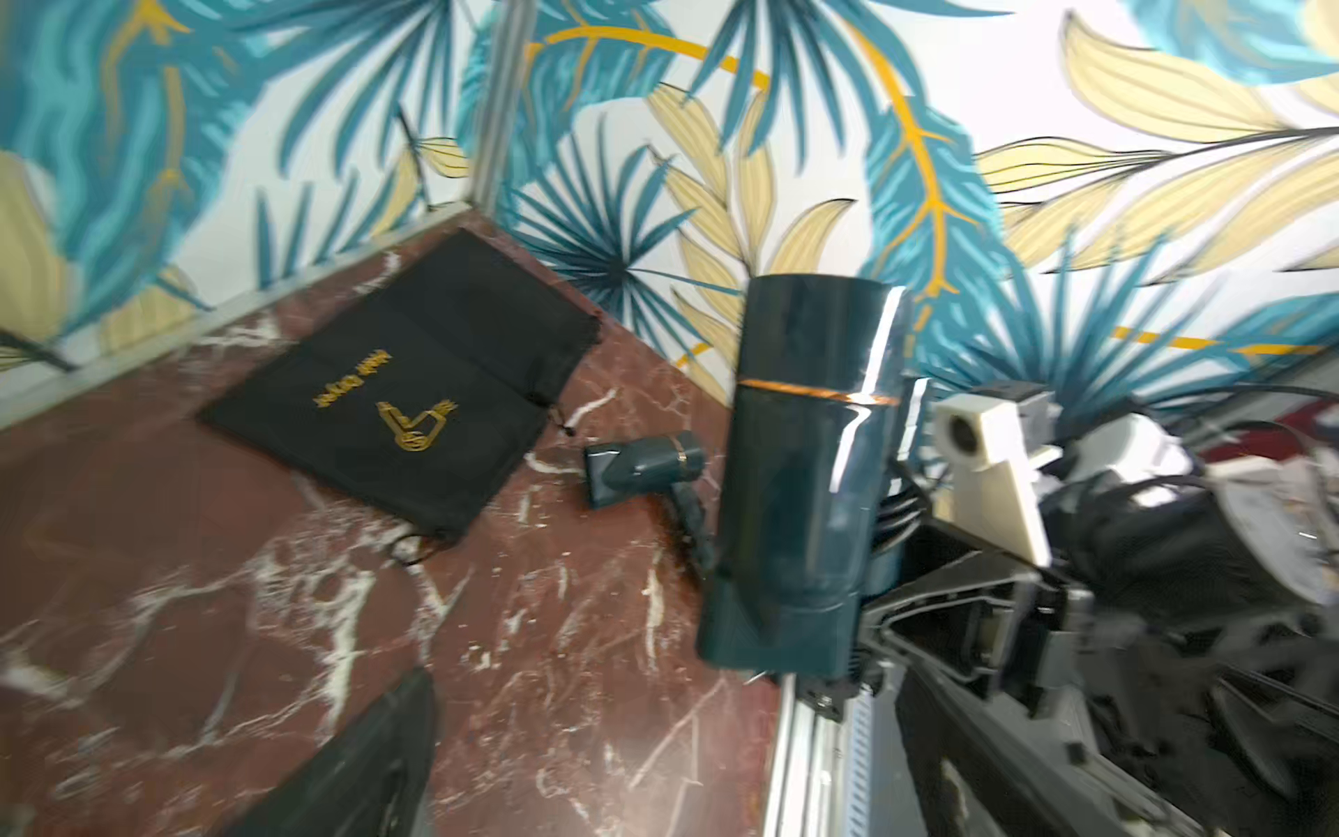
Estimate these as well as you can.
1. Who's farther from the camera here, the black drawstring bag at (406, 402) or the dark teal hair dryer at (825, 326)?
The black drawstring bag
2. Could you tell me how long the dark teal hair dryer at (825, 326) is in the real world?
148 mm
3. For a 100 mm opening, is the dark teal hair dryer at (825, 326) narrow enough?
Yes
